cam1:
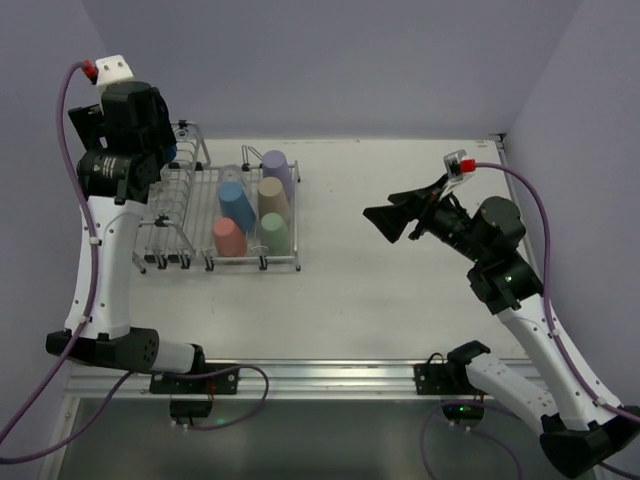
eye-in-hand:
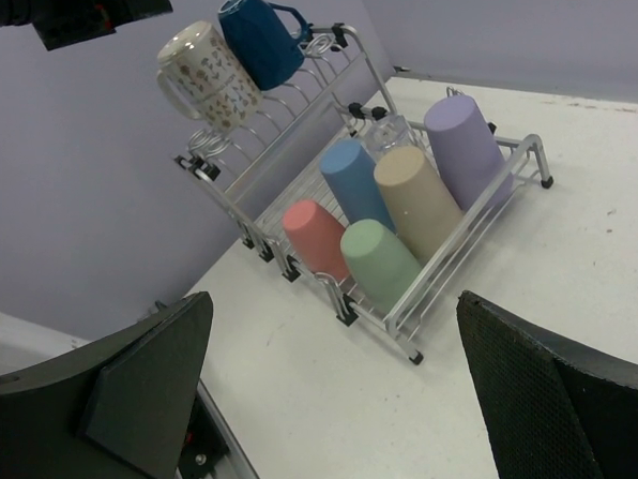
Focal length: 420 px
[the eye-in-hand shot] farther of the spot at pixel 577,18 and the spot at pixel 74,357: the spot at pixel 577,18
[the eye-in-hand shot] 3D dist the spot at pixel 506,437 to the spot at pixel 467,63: 820 millimeters
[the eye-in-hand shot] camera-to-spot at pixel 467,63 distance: 789 millimeters
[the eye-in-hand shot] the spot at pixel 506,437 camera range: 105 millimeters
